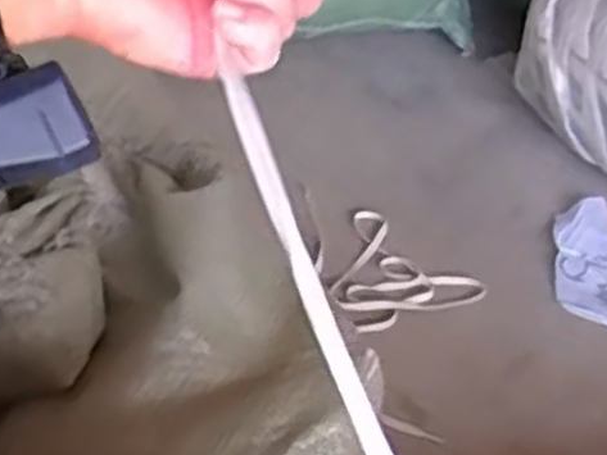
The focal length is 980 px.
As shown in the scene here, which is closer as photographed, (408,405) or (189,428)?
(189,428)

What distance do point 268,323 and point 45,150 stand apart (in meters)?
0.356

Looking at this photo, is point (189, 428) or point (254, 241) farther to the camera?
point (254, 241)

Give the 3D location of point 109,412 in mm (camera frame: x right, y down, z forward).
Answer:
(-116, 112, 598)

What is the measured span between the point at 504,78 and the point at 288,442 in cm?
84.4

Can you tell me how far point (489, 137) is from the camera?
1209mm

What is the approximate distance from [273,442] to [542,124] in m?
0.731

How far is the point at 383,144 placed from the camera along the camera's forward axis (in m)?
1.188

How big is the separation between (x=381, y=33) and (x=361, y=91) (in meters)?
0.120

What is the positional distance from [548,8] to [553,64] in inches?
2.53

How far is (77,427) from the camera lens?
1.937 feet

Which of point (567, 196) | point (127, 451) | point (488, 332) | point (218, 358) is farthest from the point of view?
point (567, 196)

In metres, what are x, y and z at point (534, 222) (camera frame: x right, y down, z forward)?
(0.258, -0.006, 1.075)

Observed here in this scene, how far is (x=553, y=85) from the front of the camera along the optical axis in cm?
113.3

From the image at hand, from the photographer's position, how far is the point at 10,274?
59.5 cm

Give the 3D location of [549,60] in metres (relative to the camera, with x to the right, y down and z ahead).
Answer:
(0.286, -0.194, 1.131)

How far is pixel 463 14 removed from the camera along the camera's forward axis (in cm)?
135.3

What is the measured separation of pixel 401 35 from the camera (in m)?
1.306

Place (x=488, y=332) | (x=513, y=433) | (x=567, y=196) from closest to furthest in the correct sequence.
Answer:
(x=513, y=433)
(x=488, y=332)
(x=567, y=196)

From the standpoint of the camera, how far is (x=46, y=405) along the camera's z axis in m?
0.601

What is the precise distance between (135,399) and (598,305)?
53.5 centimetres

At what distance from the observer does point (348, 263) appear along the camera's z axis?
102.1 centimetres

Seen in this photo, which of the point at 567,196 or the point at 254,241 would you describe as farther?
the point at 567,196
